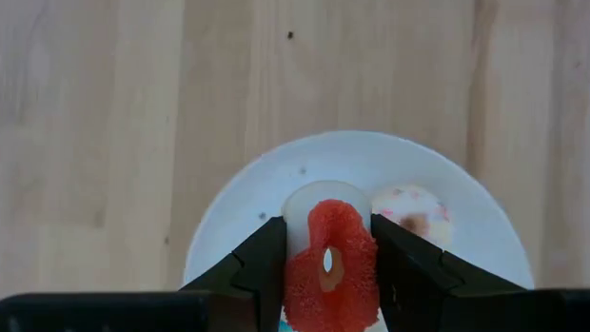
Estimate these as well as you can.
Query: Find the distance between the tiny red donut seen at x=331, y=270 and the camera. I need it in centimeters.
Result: 8.9
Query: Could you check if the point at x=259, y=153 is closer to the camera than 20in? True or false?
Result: true
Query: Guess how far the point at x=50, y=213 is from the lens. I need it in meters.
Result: 0.213
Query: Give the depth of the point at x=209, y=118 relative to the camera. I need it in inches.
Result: 8.2
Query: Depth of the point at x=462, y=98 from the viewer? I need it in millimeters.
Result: 196
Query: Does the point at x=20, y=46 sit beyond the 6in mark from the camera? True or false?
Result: true
